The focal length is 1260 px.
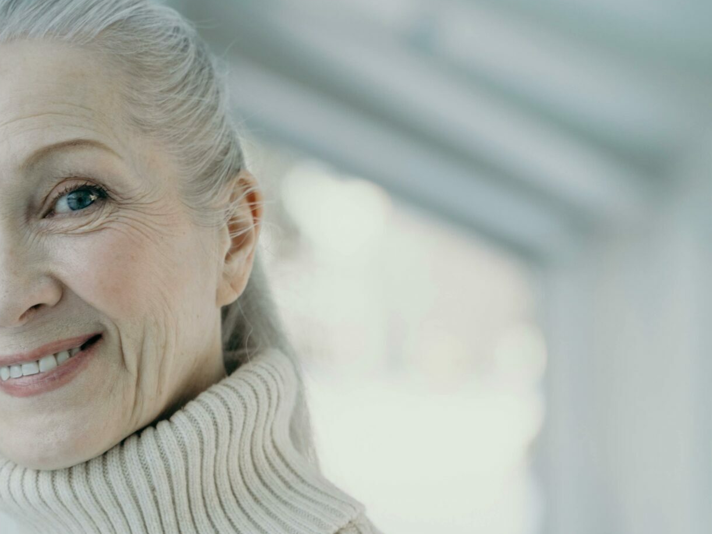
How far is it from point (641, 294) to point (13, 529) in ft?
11.5

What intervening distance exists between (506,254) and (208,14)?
296 centimetres

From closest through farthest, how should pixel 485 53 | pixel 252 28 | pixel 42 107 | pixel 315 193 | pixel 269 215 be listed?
pixel 42 107 → pixel 269 215 → pixel 485 53 → pixel 252 28 → pixel 315 193

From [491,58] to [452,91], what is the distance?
23.3 inches

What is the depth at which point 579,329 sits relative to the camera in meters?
6.40

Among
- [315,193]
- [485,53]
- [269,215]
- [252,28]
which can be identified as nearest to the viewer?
[269,215]

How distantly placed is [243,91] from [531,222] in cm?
163

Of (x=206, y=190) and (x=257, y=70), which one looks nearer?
(x=206, y=190)

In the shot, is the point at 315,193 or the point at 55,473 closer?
the point at 55,473

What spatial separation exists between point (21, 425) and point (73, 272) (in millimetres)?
121

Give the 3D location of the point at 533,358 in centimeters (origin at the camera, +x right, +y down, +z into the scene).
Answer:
(99, 51, 720)

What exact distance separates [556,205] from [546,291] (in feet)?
4.42

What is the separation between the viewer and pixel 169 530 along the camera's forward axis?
92 cm

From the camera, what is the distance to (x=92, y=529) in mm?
918

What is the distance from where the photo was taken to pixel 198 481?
92 cm

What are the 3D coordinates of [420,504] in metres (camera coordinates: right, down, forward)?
(0.38, 1.40, 7.47)

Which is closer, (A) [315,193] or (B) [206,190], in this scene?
(B) [206,190]

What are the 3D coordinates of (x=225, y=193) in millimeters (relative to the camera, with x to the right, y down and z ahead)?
(-100, -57, 969)

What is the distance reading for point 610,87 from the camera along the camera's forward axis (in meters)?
3.77

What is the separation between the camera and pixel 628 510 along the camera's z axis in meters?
5.24

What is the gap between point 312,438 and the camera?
3.83 ft

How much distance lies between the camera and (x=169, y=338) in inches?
35.1

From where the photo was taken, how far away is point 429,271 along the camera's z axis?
24.7 ft
